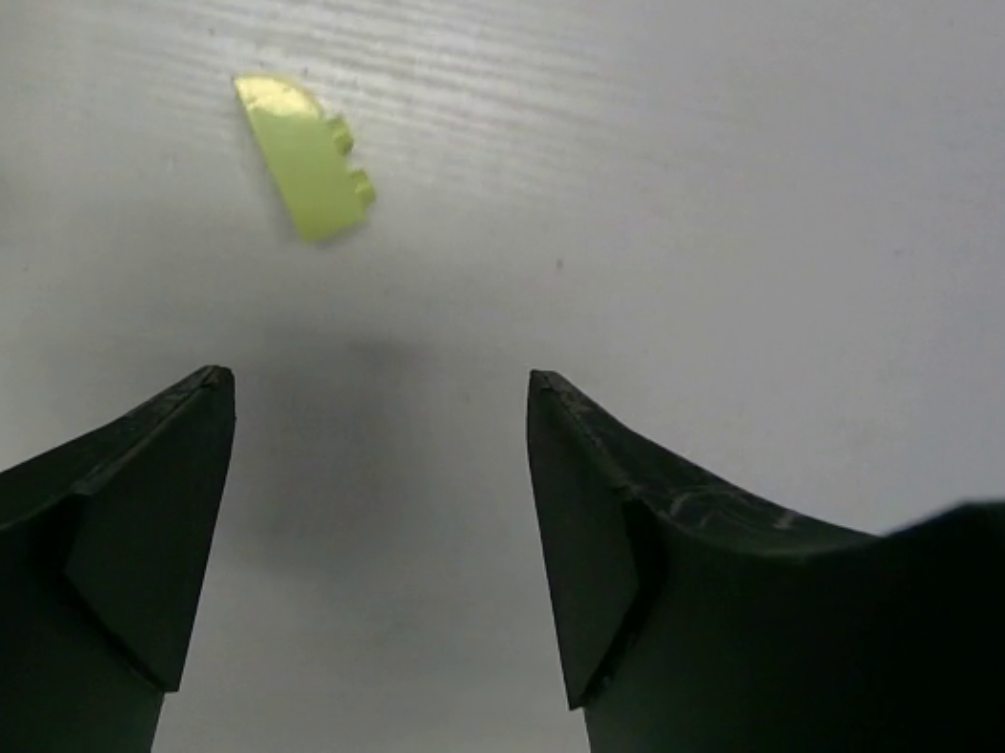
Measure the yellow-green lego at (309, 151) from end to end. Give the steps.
Real size ≈ 4.5 cm
Edges: (278, 77), (344, 234)
Size in pixels = √((344 - 278)² + (234 - 77)²) = 170 px
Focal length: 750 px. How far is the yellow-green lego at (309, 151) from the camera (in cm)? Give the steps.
Depth = focal length × real size / size in pixels = 750 × 4.5 / 170 = 19.9 cm
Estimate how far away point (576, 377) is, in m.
0.250
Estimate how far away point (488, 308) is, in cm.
24.4
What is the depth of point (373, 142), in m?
0.232
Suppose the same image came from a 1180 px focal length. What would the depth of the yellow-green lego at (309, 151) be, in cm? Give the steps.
Depth = focal length × real size / size in pixels = 1180 × 4.5 / 170 = 31.2 cm
